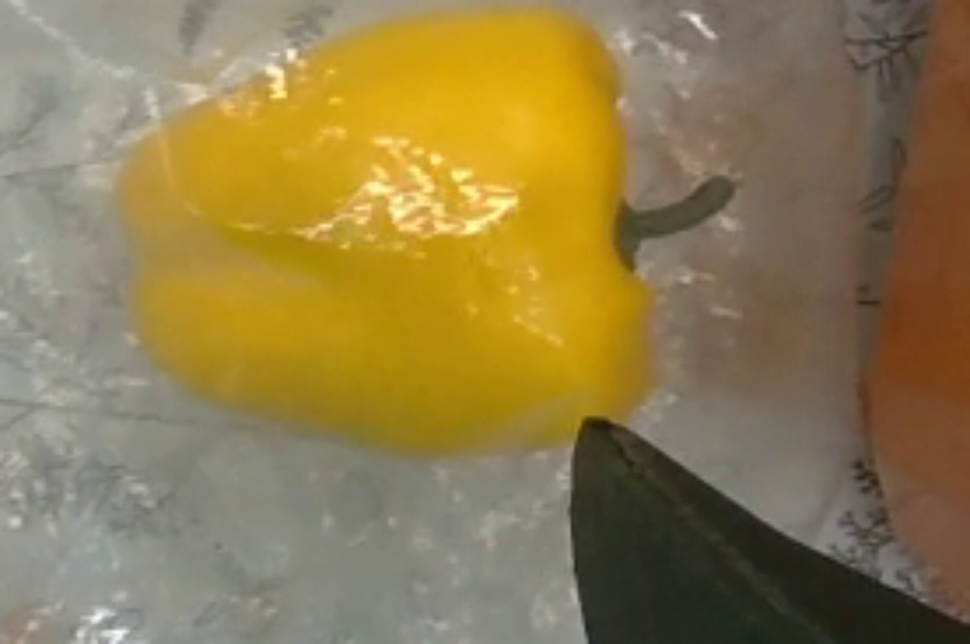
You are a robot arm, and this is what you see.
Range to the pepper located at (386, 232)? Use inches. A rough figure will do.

Around 8 inches.

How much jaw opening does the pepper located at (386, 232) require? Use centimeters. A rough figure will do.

Around 7 centimeters.

